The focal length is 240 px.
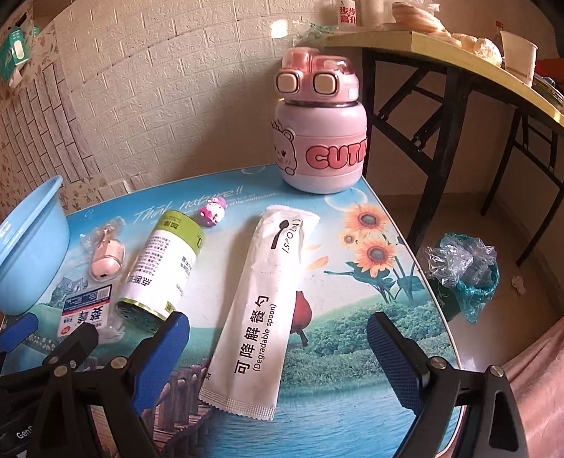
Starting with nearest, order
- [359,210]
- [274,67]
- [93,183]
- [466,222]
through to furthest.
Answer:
[359,210] < [274,67] < [93,183] < [466,222]

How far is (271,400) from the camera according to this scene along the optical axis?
4.29 inches

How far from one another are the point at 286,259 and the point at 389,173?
0.911m

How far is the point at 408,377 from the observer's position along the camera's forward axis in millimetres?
62

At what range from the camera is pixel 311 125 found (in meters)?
0.208

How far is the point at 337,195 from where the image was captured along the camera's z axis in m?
0.263

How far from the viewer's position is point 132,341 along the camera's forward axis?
5.68 inches

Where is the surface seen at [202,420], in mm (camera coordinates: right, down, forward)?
(-49, 116, 103)

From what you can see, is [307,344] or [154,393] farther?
[307,344]

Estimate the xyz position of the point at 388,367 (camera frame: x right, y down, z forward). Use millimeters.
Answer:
(46, 57, 79)

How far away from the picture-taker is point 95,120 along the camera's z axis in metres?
0.623

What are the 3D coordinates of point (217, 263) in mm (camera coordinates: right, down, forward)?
(-57, 30, 201)

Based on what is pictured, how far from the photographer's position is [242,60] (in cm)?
59.9

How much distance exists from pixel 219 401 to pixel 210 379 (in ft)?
0.055

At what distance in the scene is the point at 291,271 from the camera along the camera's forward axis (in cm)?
16.8

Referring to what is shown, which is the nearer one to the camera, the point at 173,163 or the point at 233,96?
the point at 233,96

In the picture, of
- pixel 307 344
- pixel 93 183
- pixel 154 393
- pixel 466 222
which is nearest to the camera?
pixel 154 393

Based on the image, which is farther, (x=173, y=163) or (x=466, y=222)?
(x=466, y=222)

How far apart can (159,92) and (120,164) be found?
35.5cm

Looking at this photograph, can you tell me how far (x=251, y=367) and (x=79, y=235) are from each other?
1.133ft

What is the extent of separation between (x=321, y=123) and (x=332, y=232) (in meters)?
0.105

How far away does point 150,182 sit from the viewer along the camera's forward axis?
86.4 centimetres

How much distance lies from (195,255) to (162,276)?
0.045 m
